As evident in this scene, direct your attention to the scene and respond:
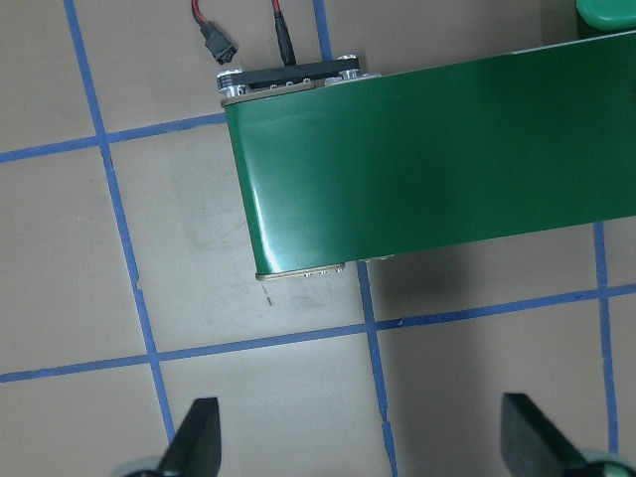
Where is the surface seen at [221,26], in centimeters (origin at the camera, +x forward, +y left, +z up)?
(44.5, 9.6, 20.7)

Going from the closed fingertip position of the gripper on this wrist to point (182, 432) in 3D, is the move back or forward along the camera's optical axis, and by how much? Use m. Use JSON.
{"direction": "back", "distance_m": 0.037}

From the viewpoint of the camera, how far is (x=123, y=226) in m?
0.482

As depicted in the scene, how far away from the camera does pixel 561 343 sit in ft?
1.584

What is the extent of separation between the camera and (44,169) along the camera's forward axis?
47.6 cm

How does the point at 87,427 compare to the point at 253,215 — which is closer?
the point at 253,215

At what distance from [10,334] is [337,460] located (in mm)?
390

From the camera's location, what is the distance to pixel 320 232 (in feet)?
1.315

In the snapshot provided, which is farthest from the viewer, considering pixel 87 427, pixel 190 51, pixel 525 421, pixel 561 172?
pixel 87 427

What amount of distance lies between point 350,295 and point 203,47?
0.947 feet

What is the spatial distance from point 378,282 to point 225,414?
8.93 inches

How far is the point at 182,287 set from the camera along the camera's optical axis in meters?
0.491

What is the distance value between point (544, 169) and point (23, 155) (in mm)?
503

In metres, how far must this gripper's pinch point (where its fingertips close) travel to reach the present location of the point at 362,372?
0.350

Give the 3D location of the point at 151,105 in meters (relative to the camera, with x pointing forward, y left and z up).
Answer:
(0.460, 0.169, 0.134)

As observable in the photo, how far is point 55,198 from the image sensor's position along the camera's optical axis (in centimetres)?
48.0

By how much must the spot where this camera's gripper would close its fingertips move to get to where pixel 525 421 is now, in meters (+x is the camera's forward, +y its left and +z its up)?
(-0.034, -0.044, 0.008)

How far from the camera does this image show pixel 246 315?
1.618ft

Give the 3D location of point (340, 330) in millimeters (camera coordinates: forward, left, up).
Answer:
(491, -21, -96)

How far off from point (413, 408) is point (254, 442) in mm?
181

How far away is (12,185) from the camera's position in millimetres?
480

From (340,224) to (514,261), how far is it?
7.78 inches

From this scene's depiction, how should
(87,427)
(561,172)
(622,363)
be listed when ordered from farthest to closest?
(87,427)
(622,363)
(561,172)

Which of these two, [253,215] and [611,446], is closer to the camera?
[253,215]

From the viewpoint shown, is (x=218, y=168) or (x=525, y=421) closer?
(x=525, y=421)

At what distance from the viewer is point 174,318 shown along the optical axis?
1.632 feet

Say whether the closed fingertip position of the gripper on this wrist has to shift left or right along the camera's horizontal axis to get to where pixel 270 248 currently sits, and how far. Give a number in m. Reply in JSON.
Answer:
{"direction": "left", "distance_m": 0.056}
